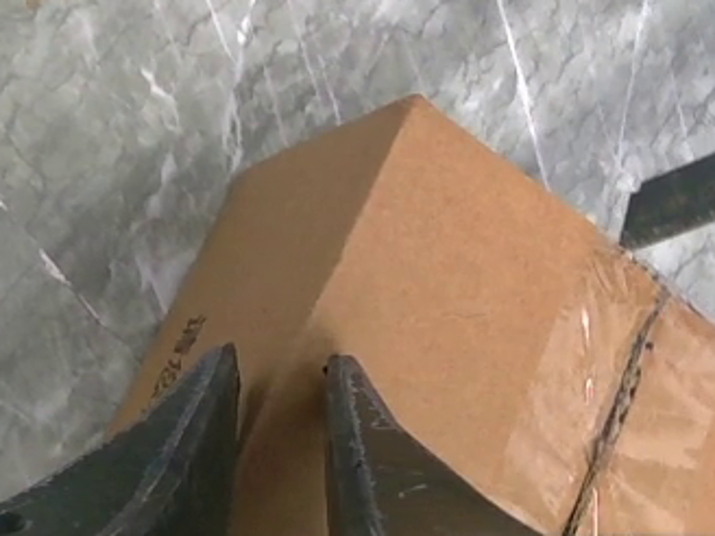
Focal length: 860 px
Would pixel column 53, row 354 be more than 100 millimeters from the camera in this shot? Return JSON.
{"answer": true}
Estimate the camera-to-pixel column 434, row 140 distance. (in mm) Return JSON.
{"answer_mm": 165}
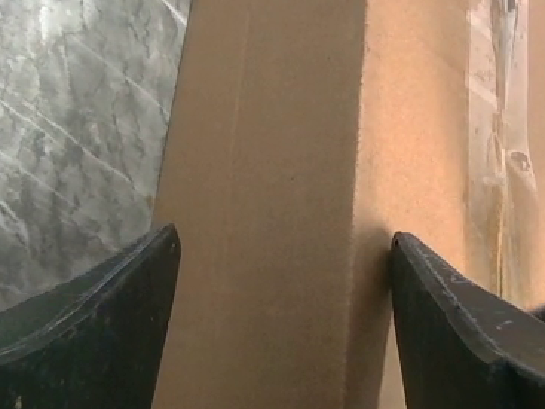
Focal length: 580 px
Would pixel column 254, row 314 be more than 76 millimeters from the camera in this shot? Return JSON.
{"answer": true}
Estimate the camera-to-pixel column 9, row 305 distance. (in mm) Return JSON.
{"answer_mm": 187}
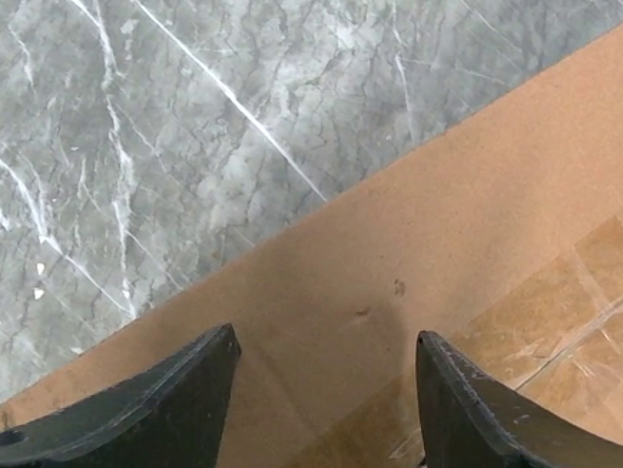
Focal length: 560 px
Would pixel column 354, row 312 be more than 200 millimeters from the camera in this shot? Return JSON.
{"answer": false}
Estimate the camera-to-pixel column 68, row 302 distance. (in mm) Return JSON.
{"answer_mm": 246}
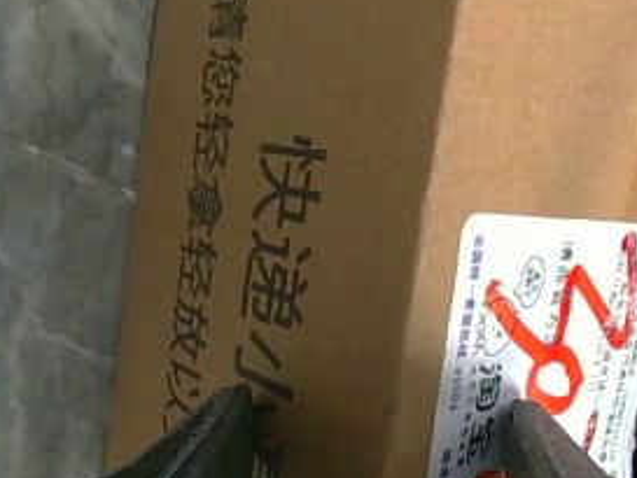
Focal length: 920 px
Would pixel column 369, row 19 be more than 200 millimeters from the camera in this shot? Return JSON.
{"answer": false}
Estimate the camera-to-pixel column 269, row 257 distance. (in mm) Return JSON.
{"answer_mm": 149}
